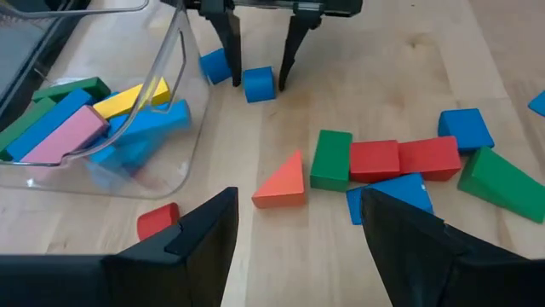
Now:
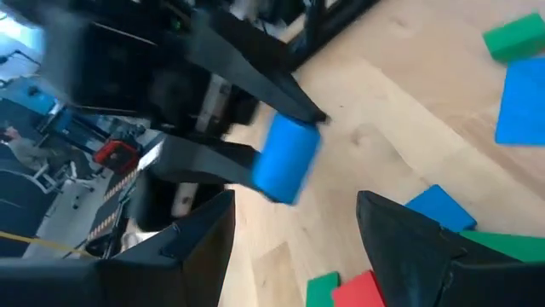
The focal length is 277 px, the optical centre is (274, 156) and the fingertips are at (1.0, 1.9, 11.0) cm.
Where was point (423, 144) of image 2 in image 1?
[472, 78]
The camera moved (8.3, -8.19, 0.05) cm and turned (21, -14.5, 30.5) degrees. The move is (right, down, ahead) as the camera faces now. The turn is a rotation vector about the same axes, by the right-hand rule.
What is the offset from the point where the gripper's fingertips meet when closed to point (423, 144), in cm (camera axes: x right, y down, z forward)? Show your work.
In image 1: (472, 78)
Lens distortion: small
Without the rotation = (472, 78) rotated by (-21, 14.5, -30.5) degrees = (514, 55)
Parallax in x = 514 − 423 = 91 px
Pixels from centre = 514 − 274 = 240 px
Depth = (focal length × move right − pixels from centre × move ahead) ÷ parallax = (277 × 8.3 − 240 × 0.05) ÷ 91 = (2299.1 − 12) ÷ 91 = 2287.1 ÷ 91 = 25.1 cm
Right of the camera = (x − centre x) × depth ÷ focal length = (423 − 274) × 25.1 ÷ 277 = 13.5 cm
Down from the camera = (y − centre y) × depth ÷ focal length = (144 − 156) × 25.1 ÷ 277 = -1.1 cm
From the fingertips = (right, down, depth) − fingertips = (13.5, -1.1, 25.1) − (1.0, 1.9, 11.0) = (12.5, -3.0, 14.1) cm
Between the fingers? no
